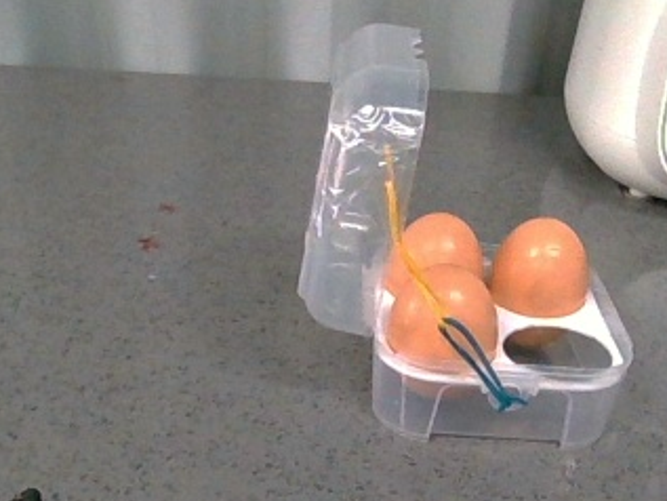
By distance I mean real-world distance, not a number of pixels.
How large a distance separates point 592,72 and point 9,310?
393 millimetres

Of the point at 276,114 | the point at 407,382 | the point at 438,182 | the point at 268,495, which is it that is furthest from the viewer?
the point at 276,114

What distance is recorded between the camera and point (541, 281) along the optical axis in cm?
34.7

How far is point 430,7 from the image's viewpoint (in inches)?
29.68

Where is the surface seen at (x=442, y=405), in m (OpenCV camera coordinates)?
(0.042, 0.059, 0.317)

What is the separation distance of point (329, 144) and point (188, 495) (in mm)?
138

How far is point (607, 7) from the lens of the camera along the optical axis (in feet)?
1.807

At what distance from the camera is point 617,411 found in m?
0.351

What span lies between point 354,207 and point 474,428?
9.7 cm

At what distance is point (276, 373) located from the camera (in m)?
0.361

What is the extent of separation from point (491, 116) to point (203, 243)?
0.342 metres

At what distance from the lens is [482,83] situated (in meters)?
0.781

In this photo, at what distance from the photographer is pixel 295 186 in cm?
55.6

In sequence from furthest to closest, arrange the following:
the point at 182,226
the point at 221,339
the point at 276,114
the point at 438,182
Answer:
the point at 276,114 → the point at 438,182 → the point at 182,226 → the point at 221,339

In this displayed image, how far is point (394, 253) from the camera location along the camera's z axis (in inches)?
13.57

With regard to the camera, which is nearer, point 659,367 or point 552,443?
point 552,443

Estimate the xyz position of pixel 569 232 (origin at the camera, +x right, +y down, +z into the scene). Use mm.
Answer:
(100, -7, 363)

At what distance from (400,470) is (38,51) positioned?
1.997 feet

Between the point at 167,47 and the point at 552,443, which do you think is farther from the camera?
the point at 167,47

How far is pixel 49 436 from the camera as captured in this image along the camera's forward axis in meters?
0.315

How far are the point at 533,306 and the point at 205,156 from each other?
1.033ft

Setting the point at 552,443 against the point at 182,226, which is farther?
the point at 182,226

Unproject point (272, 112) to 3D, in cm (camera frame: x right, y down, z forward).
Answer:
(-5.0, -11.0, 69.8)
